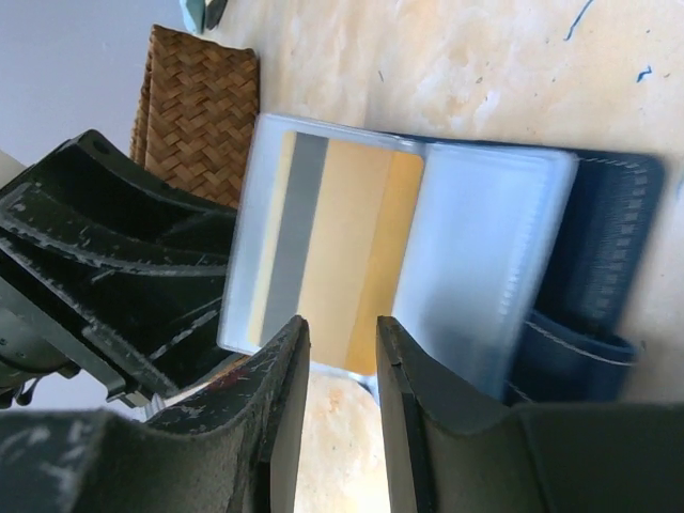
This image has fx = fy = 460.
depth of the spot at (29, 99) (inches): 26
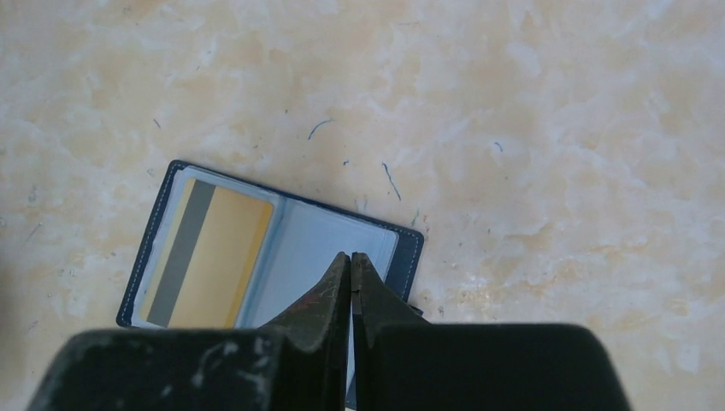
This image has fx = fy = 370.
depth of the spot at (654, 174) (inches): 8
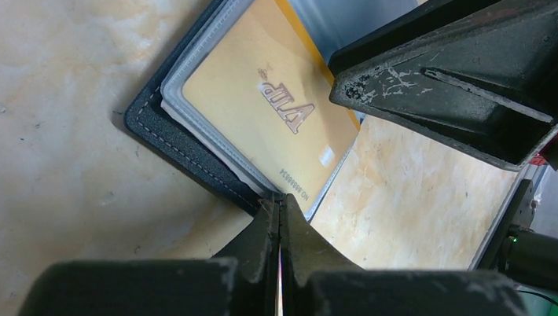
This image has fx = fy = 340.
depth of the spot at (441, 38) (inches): 5
